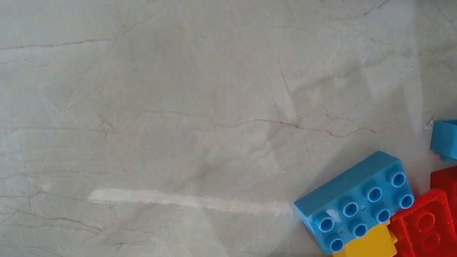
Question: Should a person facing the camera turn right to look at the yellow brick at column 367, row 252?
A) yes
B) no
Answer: B)

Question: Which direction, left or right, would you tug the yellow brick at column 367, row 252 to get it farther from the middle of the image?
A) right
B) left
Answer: A)

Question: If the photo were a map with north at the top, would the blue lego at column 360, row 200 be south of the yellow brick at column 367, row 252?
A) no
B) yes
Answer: A)

